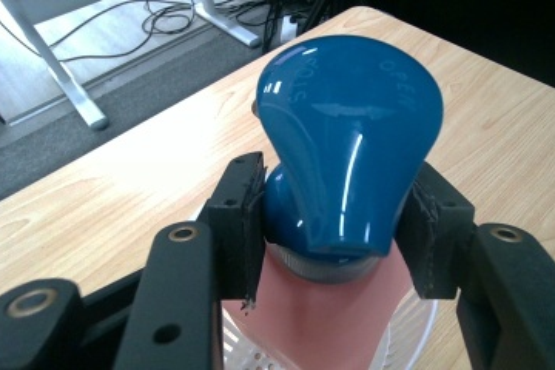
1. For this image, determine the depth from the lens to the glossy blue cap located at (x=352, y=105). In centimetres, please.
about 7.4 cm
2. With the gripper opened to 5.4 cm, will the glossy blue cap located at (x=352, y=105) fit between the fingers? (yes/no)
yes
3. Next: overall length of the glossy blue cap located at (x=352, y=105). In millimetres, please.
about 53 mm
